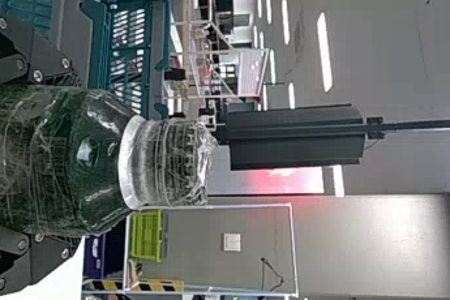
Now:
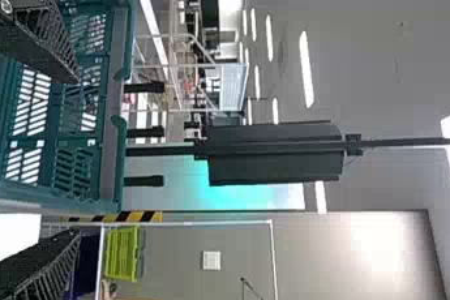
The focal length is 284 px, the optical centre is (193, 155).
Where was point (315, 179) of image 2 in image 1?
[335, 163]
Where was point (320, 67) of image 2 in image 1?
[339, 49]
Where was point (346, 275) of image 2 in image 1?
[364, 257]
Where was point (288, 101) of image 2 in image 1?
[306, 85]
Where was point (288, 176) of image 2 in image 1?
[309, 160]
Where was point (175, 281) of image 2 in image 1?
[197, 261]
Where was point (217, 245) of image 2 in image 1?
[237, 228]
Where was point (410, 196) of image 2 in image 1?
[432, 179]
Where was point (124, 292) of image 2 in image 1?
[149, 271]
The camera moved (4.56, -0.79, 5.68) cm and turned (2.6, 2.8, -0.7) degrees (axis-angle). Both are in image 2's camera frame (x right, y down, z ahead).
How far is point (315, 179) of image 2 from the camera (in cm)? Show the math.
Same point in image 1: (335, 163)
Lens distortion: small
Corrected for the turn = (335, 163) rotated by (-2.6, -2.8, 0.7) degrees = (318, 177)
Parallax in x = 318 − 315 = 3 px, too small to triangulate
Depth ≈ 152.4 cm
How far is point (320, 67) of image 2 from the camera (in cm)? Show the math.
Same point in image 1: (339, 49)
Lens distortion: small
Corrected for the turn = (339, 49) rotated by (-2.6, -2.8, 0.7) degrees = (321, 67)
Parallax in x = 321 − 320 = 1 px, too small to triangulate
Depth ≈ 419.5 cm
